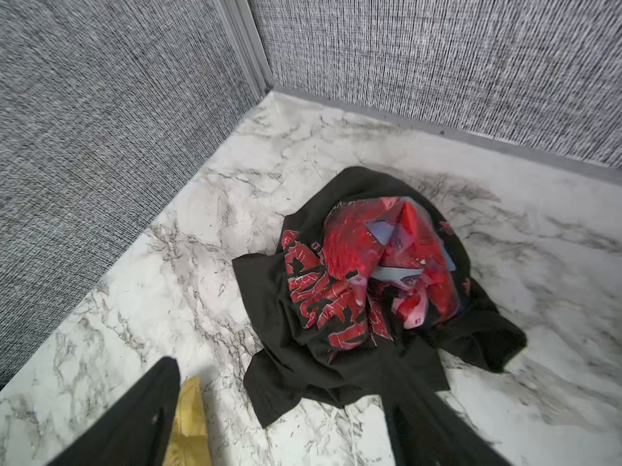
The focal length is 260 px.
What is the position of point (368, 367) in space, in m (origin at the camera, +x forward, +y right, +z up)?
(0.216, 0.043, -0.099)

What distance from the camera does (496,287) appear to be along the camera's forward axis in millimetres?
284

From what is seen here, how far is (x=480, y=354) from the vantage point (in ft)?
0.820

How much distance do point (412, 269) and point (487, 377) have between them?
5.05 inches

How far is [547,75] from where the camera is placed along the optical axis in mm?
298

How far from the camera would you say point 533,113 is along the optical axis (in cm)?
32.9

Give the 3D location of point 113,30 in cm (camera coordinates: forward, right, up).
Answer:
(34.7, -29.3, 28.1)

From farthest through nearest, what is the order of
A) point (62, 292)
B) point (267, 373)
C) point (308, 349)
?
point (62, 292) > point (267, 373) > point (308, 349)

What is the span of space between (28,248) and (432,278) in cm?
56.6

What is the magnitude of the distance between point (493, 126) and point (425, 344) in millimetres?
285

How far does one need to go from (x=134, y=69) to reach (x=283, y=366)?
0.470 m

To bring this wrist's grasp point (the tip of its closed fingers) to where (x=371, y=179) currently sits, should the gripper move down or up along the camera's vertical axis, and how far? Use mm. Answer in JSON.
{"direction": "up", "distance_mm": 107}

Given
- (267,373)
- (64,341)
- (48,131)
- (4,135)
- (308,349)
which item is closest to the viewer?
(308,349)

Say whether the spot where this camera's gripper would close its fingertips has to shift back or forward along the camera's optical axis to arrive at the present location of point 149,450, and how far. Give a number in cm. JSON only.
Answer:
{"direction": "back", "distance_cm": 2.1}

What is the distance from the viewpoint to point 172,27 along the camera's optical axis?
1.332 ft

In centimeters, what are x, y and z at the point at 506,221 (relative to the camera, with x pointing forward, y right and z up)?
(30.8, 20.8, 1.2)

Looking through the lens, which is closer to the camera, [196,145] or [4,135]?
[4,135]

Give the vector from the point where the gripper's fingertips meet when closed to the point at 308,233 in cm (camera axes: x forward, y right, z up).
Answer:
(17.0, 0.7, 4.8)

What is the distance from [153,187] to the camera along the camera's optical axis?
1.607ft

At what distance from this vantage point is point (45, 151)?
1.118 feet

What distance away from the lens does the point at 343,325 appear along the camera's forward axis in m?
0.220

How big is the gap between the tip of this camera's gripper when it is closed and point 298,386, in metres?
0.190

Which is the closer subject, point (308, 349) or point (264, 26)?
point (308, 349)

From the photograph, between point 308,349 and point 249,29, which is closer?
point 308,349

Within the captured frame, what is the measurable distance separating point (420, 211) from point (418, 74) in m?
0.257

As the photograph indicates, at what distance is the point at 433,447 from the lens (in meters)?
0.075

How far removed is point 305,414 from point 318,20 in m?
0.499
